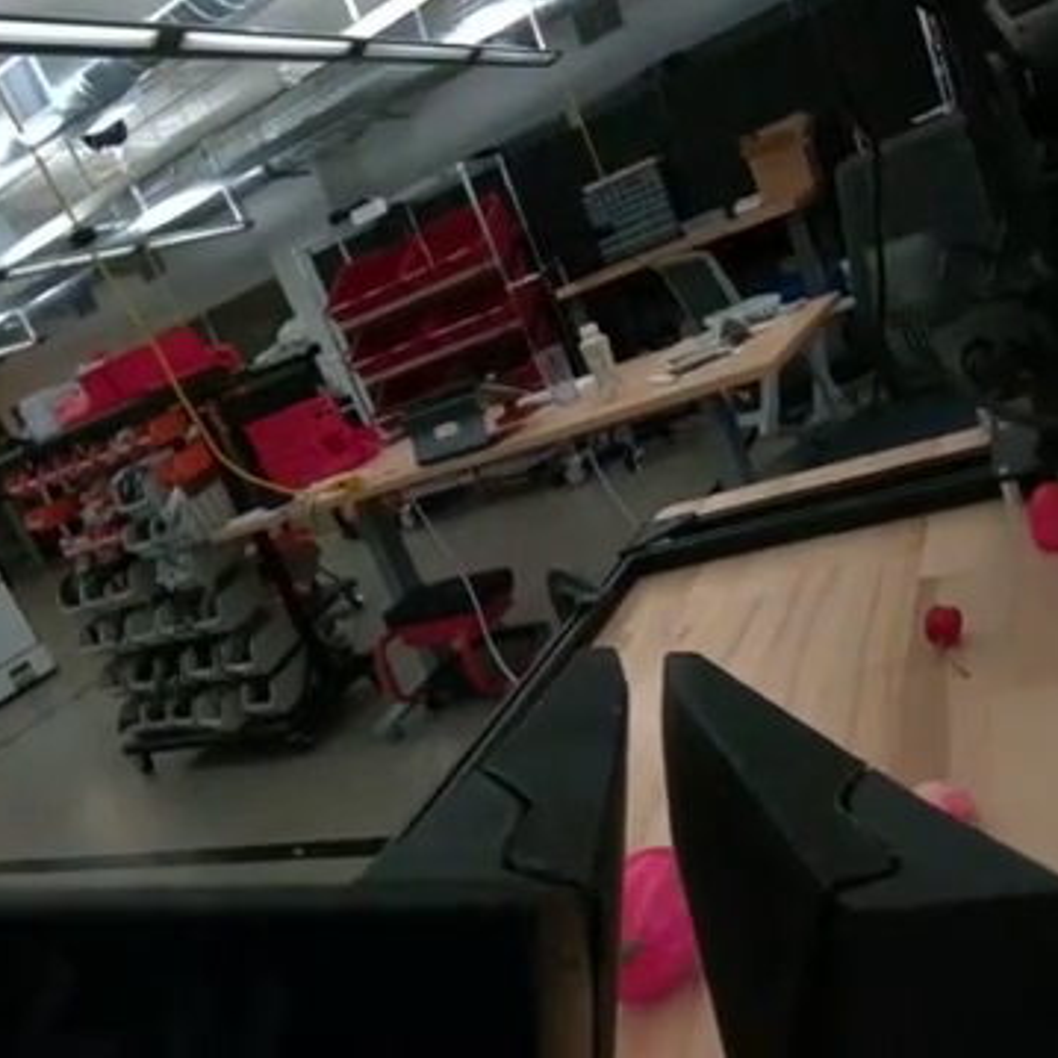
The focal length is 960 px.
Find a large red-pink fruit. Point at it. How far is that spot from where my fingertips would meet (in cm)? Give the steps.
Where the fingertips would meet: at (645, 702), depth ~ 11.0 cm
Large red-pink fruit: at (658, 965), depth ~ 37.3 cm
Forward = object depth - fingertip depth = 37.3 - 11.0 = 26.3 cm
Right of the fingertips ~ 3.0 cm
Down from the fingertips ~ 14.9 cm
Straight-line distance = sqrt(forward**2 + right**2 + down**2) = sqrt(26.3**2 + 3.0**2 + 14.9**2) = 30.4 cm
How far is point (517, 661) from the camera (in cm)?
300.7
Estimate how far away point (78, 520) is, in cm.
333.2
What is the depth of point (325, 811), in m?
2.717
